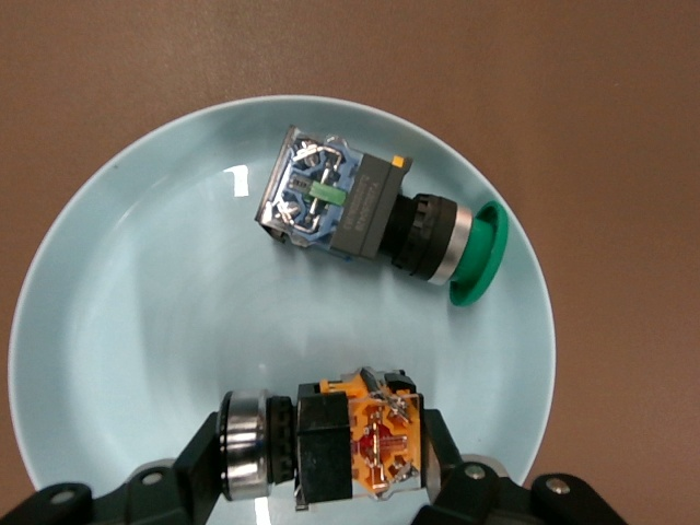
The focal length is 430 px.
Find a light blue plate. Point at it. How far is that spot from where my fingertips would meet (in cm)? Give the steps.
Where the fingertips would meet: pixel (326, 427), depth ~ 16.4 cm
Light blue plate: pixel (130, 327), depth ~ 15.3 cm
Forward = object depth - fingertip depth = 15.3 - 16.4 = -1.1 cm
Right of the fingertips ~ -7.1 cm
Down from the fingertips ~ -4.0 cm
Total distance = sqrt(forward**2 + right**2 + down**2) = sqrt((-1.1)**2 + (-7.1)**2 + (-4.0)**2) = 8.2 cm
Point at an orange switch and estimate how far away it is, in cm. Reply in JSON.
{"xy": [338, 443], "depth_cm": 13.2}
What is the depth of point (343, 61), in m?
0.162
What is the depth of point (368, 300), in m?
0.164
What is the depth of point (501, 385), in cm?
16.6
